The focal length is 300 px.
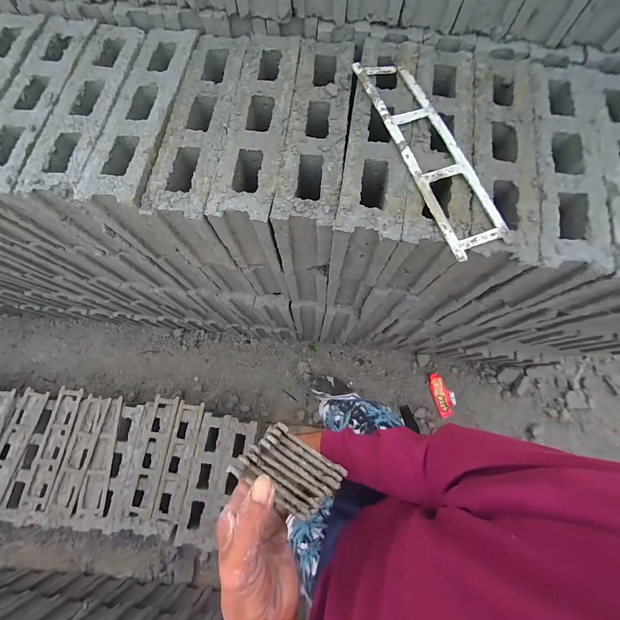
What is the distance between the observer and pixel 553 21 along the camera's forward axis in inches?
19.70

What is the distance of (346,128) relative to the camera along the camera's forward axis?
48.6cm

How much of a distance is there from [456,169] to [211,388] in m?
1.276

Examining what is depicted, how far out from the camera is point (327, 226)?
0.434 metres

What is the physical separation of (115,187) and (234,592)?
516 mm

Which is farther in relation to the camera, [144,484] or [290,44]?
[144,484]

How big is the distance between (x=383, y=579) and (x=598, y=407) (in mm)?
1681

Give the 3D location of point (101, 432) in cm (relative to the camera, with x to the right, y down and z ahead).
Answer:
(-74.4, 43.7, 105.5)

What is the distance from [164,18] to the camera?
1.837ft

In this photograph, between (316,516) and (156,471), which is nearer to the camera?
(316,516)

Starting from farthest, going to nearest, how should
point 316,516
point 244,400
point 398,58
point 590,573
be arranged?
point 244,400
point 316,516
point 398,58
point 590,573

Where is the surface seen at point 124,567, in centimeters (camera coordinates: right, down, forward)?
(-73.7, 102.0, 117.0)

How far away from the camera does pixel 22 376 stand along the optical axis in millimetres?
1418

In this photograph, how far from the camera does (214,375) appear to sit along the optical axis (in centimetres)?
138.0

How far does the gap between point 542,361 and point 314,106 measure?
1317mm

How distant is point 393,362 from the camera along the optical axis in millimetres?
1385

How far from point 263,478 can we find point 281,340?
116.2cm

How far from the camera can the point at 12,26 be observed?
56.6 centimetres

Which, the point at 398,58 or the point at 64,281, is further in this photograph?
the point at 64,281

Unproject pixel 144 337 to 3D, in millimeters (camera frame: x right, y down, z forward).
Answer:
(-792, 133, 1415)

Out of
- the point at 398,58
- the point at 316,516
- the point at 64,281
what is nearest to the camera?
the point at 398,58

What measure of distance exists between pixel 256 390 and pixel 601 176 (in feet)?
4.176

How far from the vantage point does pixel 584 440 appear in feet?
4.303
